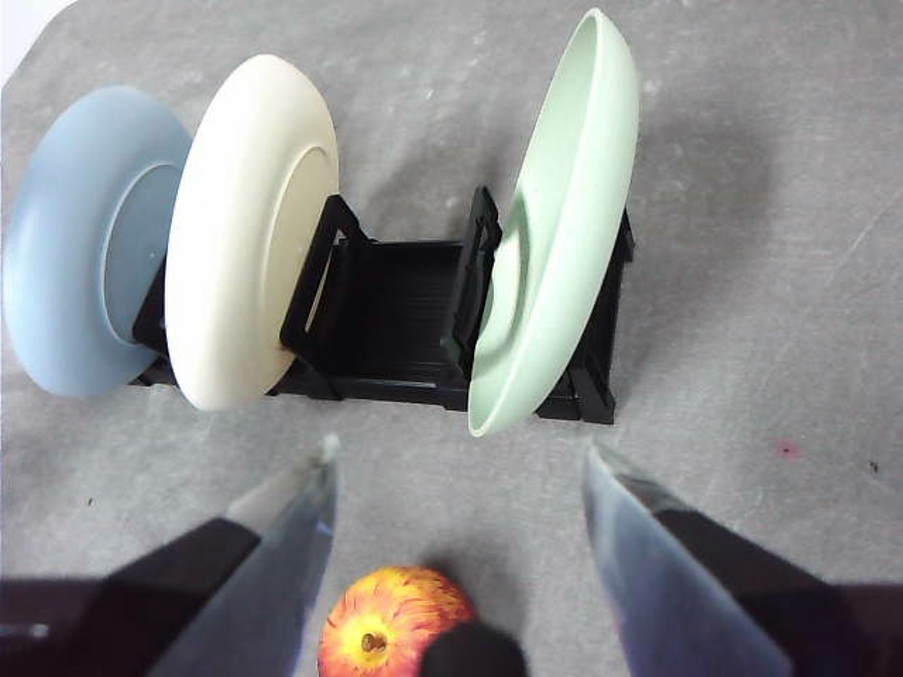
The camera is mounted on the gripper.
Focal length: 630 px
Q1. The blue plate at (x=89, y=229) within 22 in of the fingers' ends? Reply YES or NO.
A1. YES

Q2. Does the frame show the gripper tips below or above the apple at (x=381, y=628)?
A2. above

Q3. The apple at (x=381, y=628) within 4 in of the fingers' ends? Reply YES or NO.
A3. NO

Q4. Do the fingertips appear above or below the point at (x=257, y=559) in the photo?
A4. above

